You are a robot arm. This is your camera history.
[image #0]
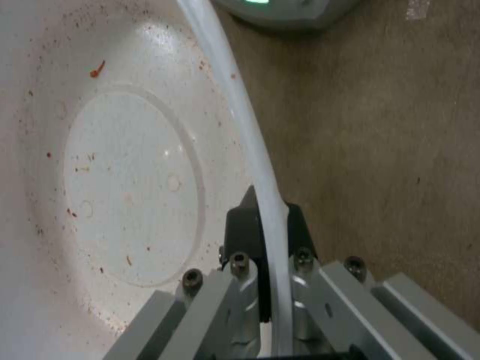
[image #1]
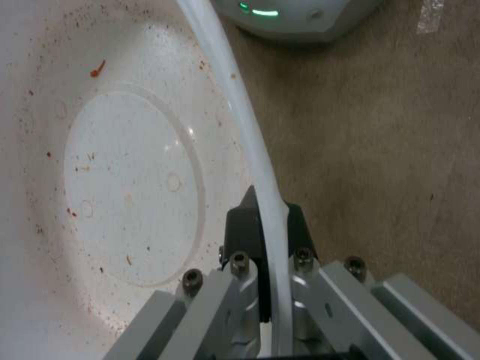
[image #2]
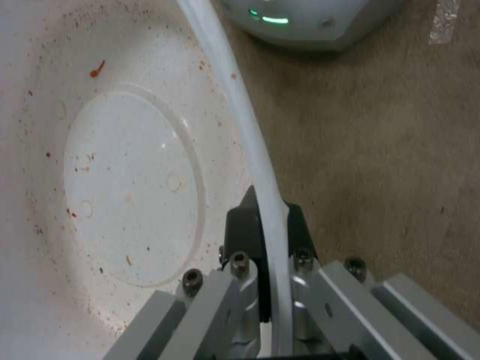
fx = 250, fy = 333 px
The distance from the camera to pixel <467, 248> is 21.9 inches.
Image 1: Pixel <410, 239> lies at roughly 23.6 inches from the camera.
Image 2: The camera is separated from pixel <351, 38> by 21.8 inches.
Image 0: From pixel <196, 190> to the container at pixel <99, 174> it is 2.9 inches.
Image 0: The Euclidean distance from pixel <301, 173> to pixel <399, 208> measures 10.2 inches.
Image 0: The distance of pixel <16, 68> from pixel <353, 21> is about 27.5 inches.
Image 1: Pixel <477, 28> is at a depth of 21.3 inches.
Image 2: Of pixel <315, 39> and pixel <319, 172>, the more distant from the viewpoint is pixel <319, 172>.
